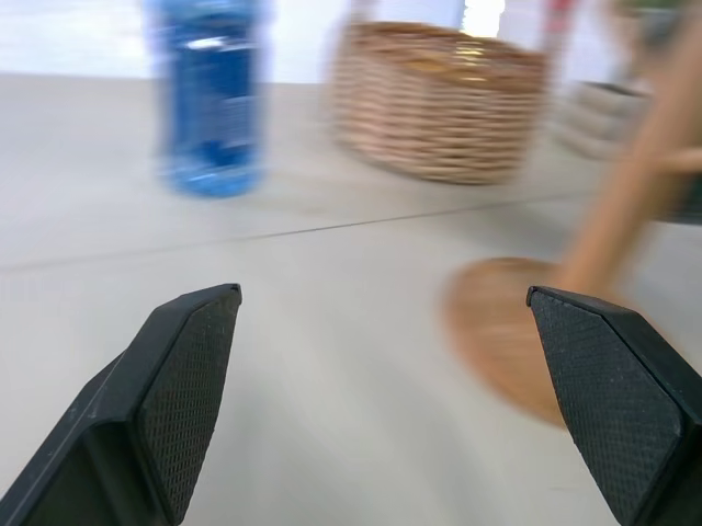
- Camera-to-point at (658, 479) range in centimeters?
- 6.0 cm
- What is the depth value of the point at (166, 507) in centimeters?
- 6.4 cm
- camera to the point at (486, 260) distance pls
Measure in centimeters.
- 27.7 cm
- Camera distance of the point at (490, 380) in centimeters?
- 19.7 cm
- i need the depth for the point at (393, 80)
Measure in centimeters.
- 37.2 cm
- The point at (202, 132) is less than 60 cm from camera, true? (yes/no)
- yes
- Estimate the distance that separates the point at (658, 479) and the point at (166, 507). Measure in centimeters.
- 7.1 cm
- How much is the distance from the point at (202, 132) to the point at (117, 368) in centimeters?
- 25.2 cm
